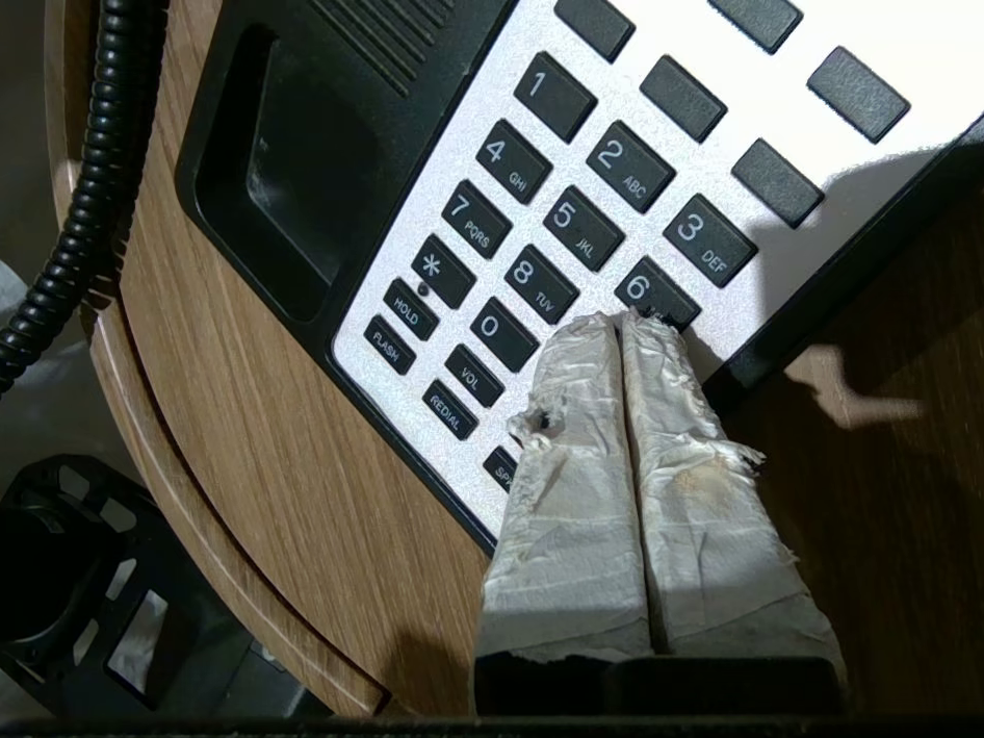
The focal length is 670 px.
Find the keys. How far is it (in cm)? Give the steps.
Location: (557, 224)
Edges: (556, 203), (610, 255)
Span in the image = √((610 - 556)² + (255 - 203)²) = 75 px
Real span ≈ 1.5 cm
Distance = focal length · real span / span in the image = 670 · 1.5 / 75 = 13.4 cm
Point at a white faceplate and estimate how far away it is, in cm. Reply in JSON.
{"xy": [939, 47], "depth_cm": 9.7}
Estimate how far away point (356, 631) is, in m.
0.237
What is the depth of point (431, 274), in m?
0.149
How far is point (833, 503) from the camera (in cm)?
16.3
